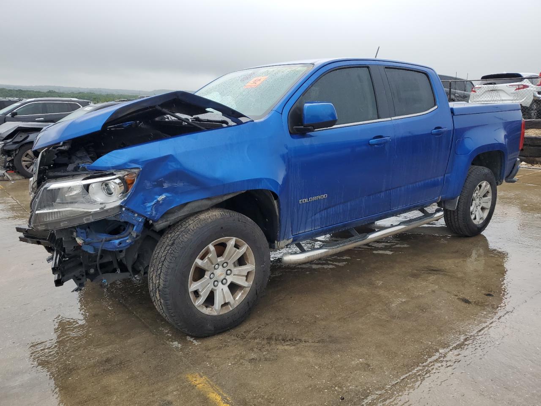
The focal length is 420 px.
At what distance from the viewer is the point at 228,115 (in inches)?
115

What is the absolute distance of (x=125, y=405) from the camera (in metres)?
2.25

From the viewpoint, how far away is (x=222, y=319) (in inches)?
112

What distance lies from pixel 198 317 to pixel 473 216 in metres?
3.51

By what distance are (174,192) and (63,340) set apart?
1.35 m

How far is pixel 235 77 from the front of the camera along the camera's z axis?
4.12m

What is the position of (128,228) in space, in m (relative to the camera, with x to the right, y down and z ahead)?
(-0.87, 0.16, 2.60)

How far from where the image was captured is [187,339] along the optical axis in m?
2.87

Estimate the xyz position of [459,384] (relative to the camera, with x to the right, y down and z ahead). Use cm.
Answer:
(105, 101, 237)

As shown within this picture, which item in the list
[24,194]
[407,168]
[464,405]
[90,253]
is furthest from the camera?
[24,194]

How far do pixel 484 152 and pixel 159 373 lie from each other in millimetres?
4329

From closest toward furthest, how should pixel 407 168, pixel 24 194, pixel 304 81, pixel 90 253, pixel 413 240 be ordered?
pixel 90 253
pixel 304 81
pixel 407 168
pixel 413 240
pixel 24 194

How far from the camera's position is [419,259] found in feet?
14.1

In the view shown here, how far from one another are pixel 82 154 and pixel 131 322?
4.12 feet

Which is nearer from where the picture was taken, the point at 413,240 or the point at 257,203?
the point at 257,203

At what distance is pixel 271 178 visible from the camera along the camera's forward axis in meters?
2.96

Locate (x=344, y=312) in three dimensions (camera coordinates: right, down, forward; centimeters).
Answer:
(56, 83, 320)

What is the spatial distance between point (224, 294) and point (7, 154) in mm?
8673

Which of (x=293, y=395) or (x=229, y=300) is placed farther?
(x=229, y=300)

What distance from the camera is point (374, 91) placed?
12.4 feet

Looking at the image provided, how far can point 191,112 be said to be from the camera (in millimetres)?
2955

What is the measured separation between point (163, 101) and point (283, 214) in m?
1.15

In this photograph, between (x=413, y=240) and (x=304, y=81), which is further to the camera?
(x=413, y=240)
